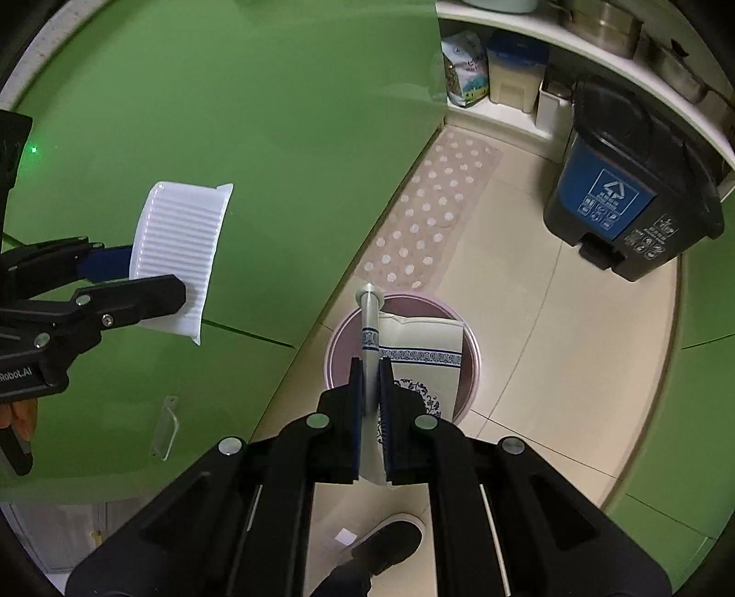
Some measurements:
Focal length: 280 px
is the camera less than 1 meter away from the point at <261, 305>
Yes
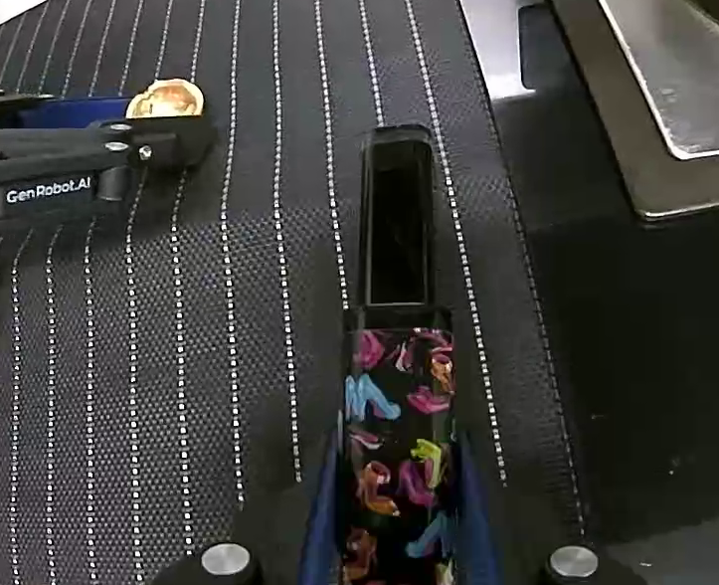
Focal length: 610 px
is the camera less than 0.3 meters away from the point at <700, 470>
Yes
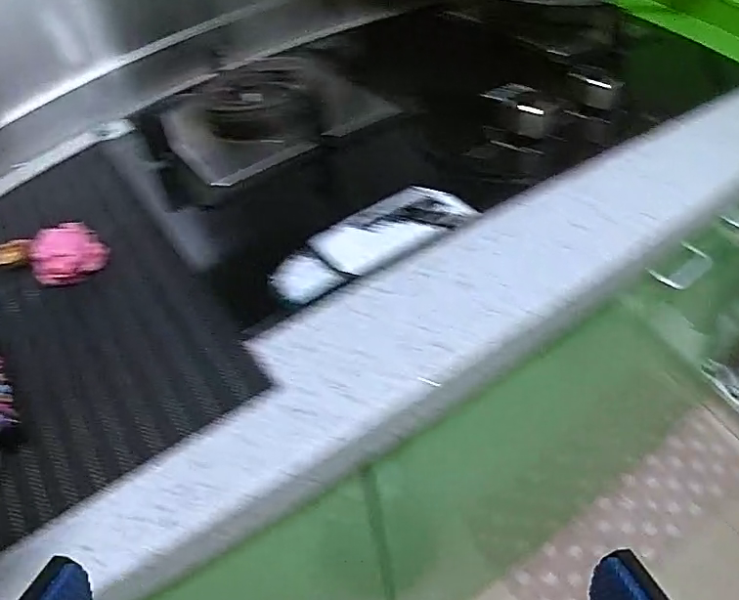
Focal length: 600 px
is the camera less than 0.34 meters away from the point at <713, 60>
No
